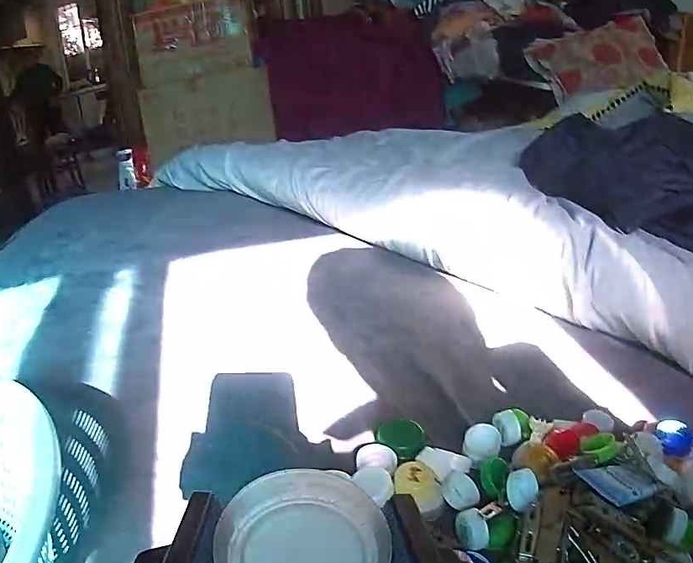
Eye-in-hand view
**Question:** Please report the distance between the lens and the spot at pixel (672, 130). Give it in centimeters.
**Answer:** about 69.4 centimeters

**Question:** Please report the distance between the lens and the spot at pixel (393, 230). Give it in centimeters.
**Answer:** about 76.1 centimeters

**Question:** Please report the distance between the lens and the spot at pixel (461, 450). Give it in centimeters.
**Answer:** about 40.1 centimeters

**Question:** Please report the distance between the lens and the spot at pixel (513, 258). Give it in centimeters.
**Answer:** about 63.7 centimeters

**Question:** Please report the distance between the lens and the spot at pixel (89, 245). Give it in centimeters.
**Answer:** about 88.8 centimeters

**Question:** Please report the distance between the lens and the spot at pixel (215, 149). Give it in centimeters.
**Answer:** about 111.9 centimeters

